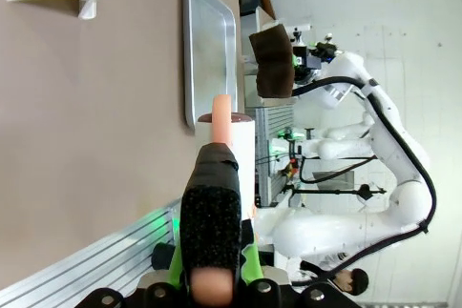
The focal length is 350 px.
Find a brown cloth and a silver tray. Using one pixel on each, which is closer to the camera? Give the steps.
Brown cloth: pixel (273, 51), depth ~ 70.5 cm
Silver tray: pixel (209, 23), depth ~ 87.2 cm
Compare the depths: 70.5 < 87.2
Answer: brown cloth
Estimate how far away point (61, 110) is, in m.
0.442
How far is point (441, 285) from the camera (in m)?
3.044
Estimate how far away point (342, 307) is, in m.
0.091
